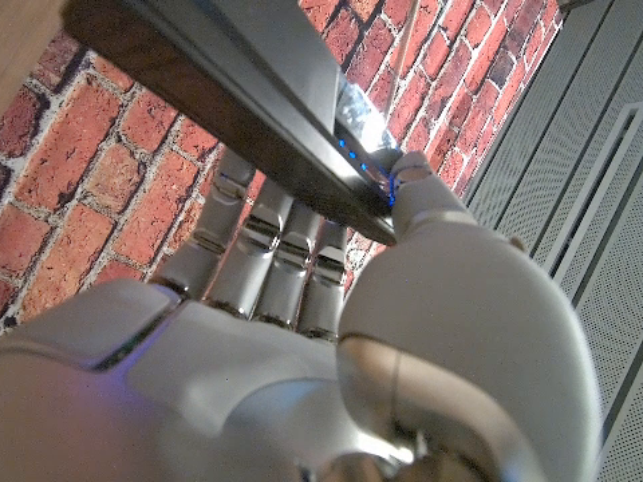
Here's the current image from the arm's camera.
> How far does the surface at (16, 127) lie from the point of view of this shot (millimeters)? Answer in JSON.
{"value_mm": 375}
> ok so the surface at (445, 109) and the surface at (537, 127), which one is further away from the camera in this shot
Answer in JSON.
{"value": "surface at (537, 127)"}
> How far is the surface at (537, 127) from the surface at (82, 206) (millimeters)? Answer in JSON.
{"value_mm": 1870}
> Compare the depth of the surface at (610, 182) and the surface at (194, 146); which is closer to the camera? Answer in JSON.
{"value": "surface at (194, 146)"}
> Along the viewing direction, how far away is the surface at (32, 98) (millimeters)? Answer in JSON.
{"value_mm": 380}
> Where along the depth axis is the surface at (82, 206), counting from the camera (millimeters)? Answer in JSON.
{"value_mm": 424}
